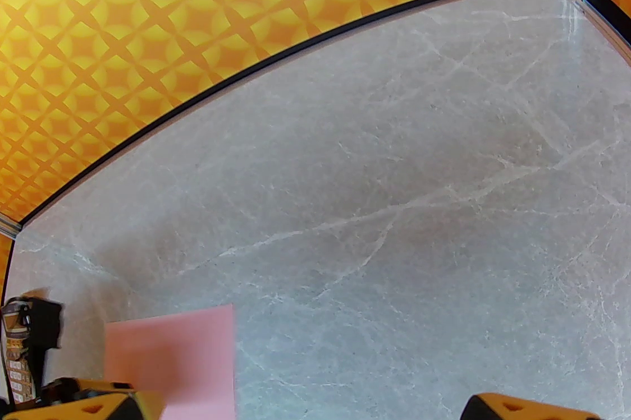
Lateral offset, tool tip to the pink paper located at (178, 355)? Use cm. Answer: left by 11.6
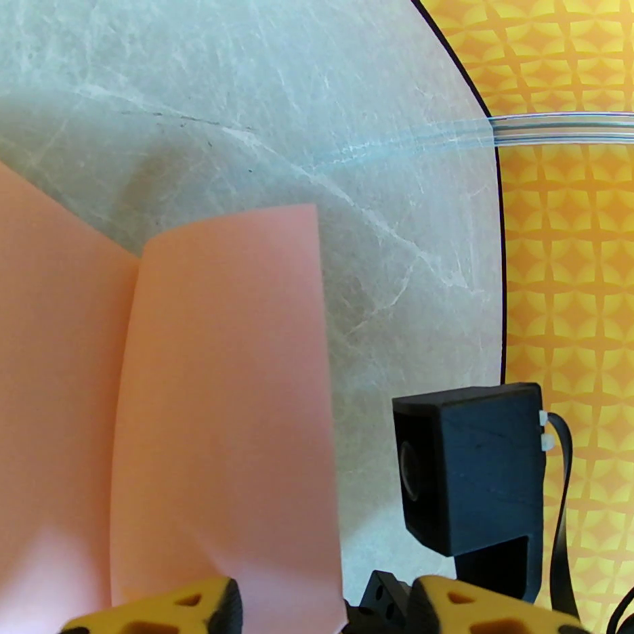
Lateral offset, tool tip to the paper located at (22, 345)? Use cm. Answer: left by 6.2
